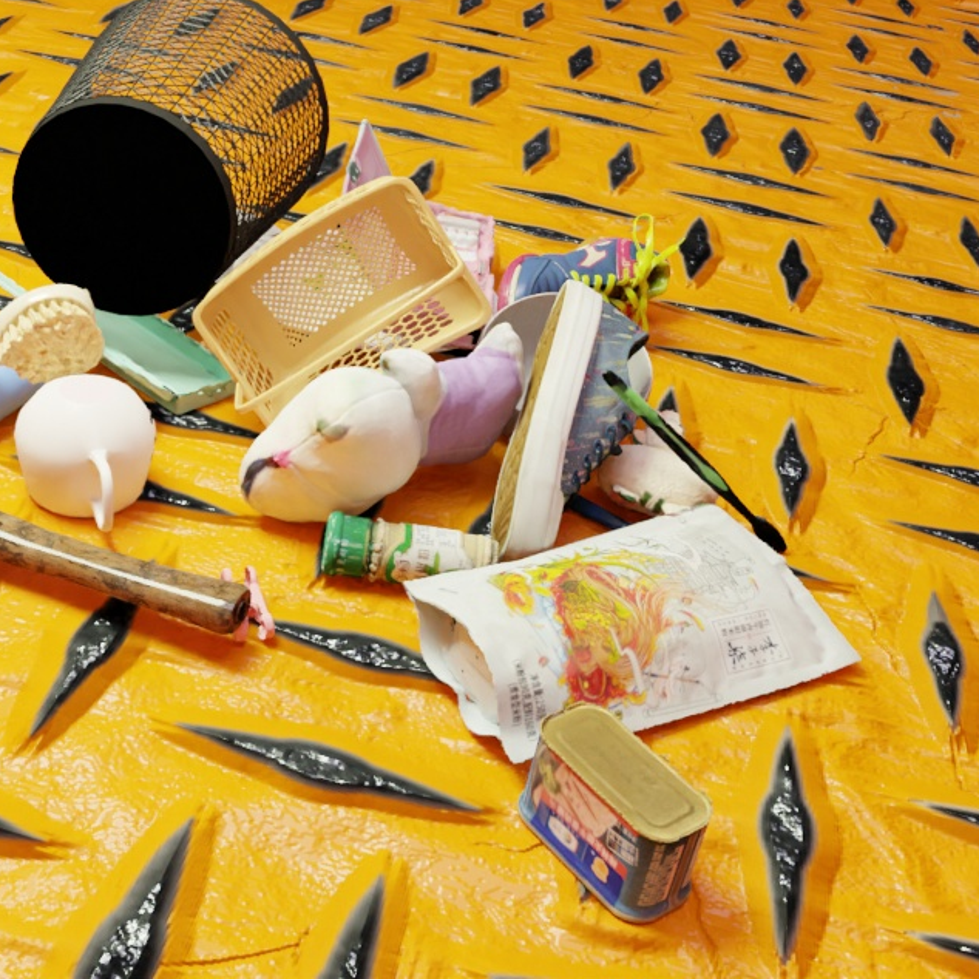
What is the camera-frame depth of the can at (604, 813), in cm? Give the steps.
Edges: (536, 746), (690, 884)
Physical span across the line of sight ≈ 10.5 cm
Apparent span = sqrt((690 - 536)^2 + (884 - 746)^2) = 207 px
Focal length ≈ 1420 px
Distance = focal length * physical span / apparent span = 1420 * 10.5 / 207 = 72.0 cm
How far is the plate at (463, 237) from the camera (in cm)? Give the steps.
Edges: (264, 235), (472, 346)
Physical span across the line of sight ≈ 20.1 cm
Apparent span = sqrt((472 - 264)^2 + (346 - 235)^2) = 236 px
Distance = focal length * physical span / apparent span = 1420 * 20.1 / 236 = 120.9 cm
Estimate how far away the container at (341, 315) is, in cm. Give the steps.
Edges: (219, 360), (449, 239)
Physical span across the line of sight ≈ 18.5 cm
Apparent span = sqrt((449 - 219)^2 + (360 - 239)^2) = 260 px
Distance = focal length * physical span / apparent span = 1420 * 18.5 / 260 = 101.0 cm
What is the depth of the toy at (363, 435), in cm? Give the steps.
Edges: (241, 489), (523, 356)
Physical span across the line of sight ≈ 21.2 cm
Apparent span = sqrt((523 - 241)^2 + (489 - 356)^2) = 312 px
Distance = focal length * physical span / apparent span = 1420 * 21.2 / 312 = 96.5 cm
